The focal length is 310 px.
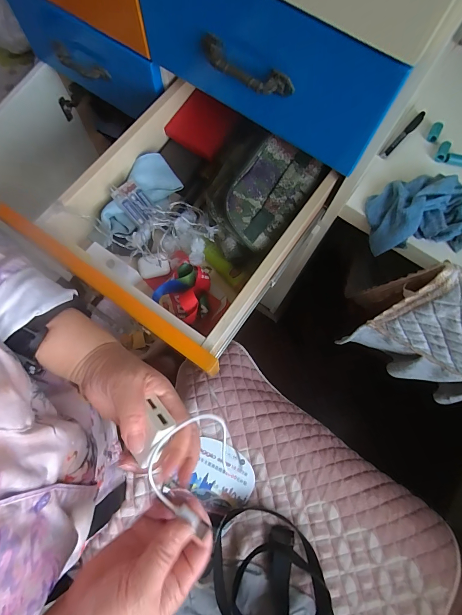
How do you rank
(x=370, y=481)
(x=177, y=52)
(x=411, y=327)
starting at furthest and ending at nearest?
(x=370, y=481) → (x=177, y=52) → (x=411, y=327)

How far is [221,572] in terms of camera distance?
1.911ft

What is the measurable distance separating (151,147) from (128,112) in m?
0.182

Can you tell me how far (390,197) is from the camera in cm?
55.3

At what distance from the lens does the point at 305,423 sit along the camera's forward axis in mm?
712

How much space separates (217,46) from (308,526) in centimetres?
82.3

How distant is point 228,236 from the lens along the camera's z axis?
20.71 inches

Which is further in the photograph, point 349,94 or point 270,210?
point 270,210

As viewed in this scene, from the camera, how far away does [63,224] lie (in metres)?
0.533

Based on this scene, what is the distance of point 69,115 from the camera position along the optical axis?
88.3cm

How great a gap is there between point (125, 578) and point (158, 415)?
0.113 metres

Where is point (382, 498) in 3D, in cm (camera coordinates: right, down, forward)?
(30.8, 38.9, 63.8)

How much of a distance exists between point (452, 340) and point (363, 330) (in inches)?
6.33

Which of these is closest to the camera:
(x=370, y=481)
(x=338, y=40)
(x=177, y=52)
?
(x=338, y=40)

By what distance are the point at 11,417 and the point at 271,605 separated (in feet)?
1.998

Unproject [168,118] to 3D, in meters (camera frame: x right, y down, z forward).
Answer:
(-0.120, -0.362, 0.601)

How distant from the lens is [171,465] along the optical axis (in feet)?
0.835

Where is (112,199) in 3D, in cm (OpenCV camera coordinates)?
(-21.7, -19.7, 57.3)

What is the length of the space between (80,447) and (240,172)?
43.5cm

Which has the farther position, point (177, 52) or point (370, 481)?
point (370, 481)

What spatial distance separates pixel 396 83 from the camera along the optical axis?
349 mm

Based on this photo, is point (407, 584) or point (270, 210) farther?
point (407, 584)

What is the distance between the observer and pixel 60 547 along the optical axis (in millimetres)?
253
